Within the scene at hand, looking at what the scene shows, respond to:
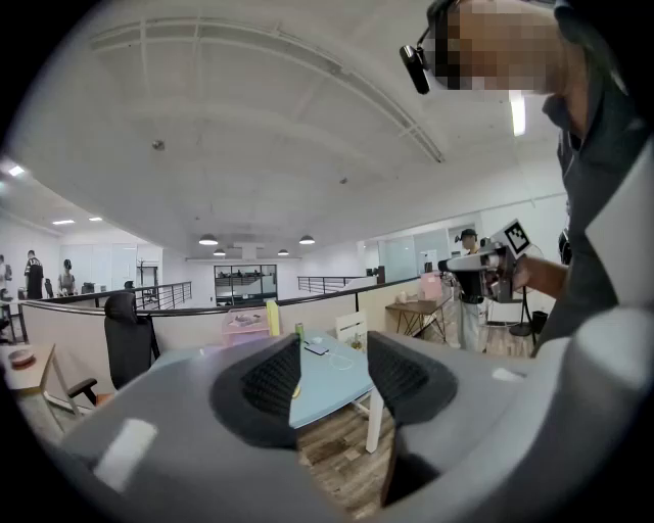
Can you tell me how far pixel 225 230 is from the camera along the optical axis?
615.8 centimetres

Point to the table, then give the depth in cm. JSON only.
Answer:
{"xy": [330, 385], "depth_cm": 56.3}

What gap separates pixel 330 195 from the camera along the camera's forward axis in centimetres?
461.4

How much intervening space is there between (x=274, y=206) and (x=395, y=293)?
4638 millimetres

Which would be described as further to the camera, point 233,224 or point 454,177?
point 233,224

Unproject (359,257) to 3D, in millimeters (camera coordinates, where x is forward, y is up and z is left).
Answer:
(5254, 61, -1065)

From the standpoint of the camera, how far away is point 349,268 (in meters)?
5.546

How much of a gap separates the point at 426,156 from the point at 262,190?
14.070 ft

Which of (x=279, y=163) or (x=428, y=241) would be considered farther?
(x=428, y=241)

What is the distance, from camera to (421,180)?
9.909 ft

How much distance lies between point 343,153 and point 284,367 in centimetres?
364.9

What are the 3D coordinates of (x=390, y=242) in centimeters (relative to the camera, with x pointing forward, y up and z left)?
(576.6, 67.1, -244.6)

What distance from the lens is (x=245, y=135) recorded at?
83.62 inches

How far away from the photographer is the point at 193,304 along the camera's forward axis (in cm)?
564.4

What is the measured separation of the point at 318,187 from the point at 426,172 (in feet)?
9.220

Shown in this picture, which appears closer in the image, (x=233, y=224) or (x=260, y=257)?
(x=233, y=224)

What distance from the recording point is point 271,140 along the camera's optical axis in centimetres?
236.4

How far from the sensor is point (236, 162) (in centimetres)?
274.4
